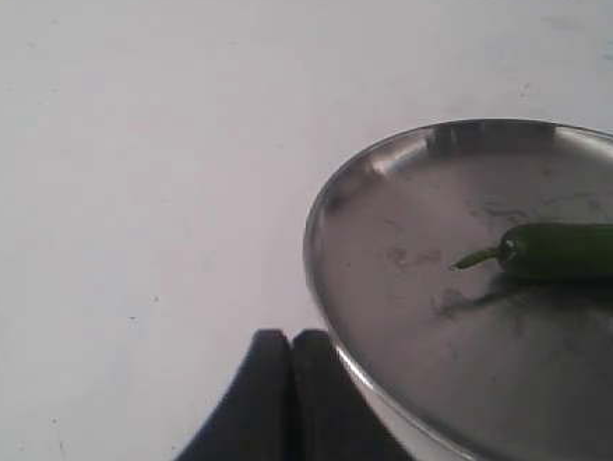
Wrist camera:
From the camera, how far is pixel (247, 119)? ~18.6 inches
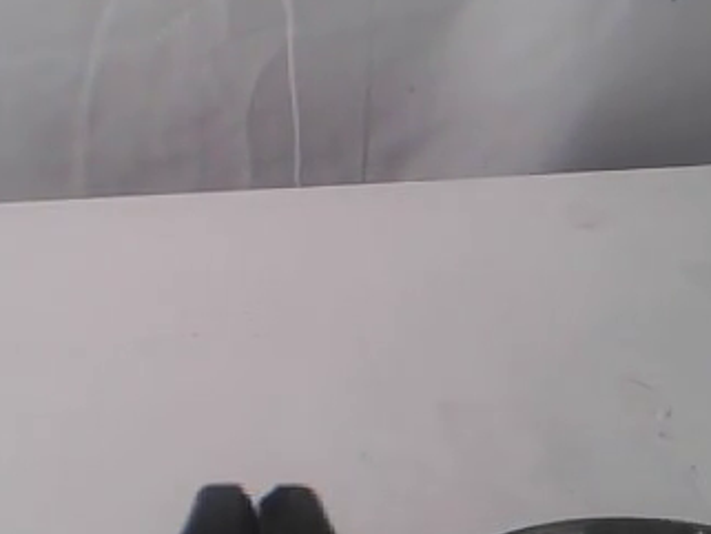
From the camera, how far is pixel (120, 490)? ~19.0 inches
